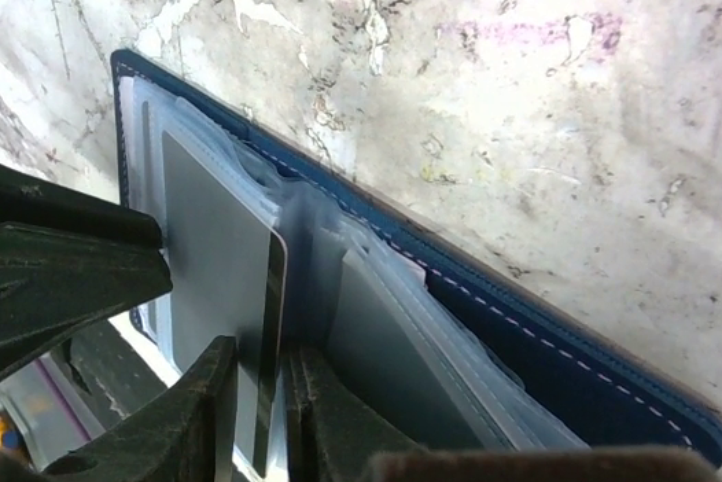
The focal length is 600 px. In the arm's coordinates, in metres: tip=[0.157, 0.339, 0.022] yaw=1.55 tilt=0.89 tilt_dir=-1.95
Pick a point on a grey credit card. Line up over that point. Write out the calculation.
Grey credit card: pixel (227, 249)
Where the gripper would land: (262, 346)
Error right in the picture ≈ -0.010 m
Error up in the picture ≈ 0.025 m
Picture right, in the arm's axes = (cos(yaw), sin(yaw)) = (cos(1.55), sin(1.55)) = (0.021, 1.000)
Picture up, in the arm's axes = (-sin(yaw), cos(yaw)) = (-1.000, 0.021)
Move = error right * picture right + error up * picture up = -0.010 * (0.021, 1.000) + 0.025 * (-1.000, 0.021) = (-0.025, -0.009) m
New position = tip + move = (0.157, 0.339) + (-0.025, -0.009) = (0.132, 0.330) m
Distance to move = sqrt((-0.025)^2 + (-0.009)^2) = 0.027 m
Lined up before moving (within 0.02 m)? 0.027 >= 0.02, so no
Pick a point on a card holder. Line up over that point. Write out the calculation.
Card holder: pixel (611, 398)
Where the gripper would land: (262, 346)
Error right in the picture ≈ 0.074 m
Error up in the picture ≈ 0.034 m, after correcting for the viewing angle (in raw pixels, the point is below the landing spot)
Picture right, in the arm's axes = (cos(yaw), sin(yaw)) = (cos(1.55), sin(1.55)) = (0.021, 1.000)
Picture up, in the arm's axes = (-sin(yaw), cos(yaw)) = (-1.000, 0.021)
Move = error right * picture right + error up * picture up = 0.074 * (0.021, 1.000) + 0.034 * (-1.000, 0.021) = (-0.032, 0.075) m
New position = tip + move = (0.157, 0.339) + (-0.032, 0.075) = (0.125, 0.414) m
Distance to move = sqrt((-0.032)^2 + 0.075^2) = 0.082 m
Lined up before moving (within 0.02 m)? 0.082 >= 0.02, so no
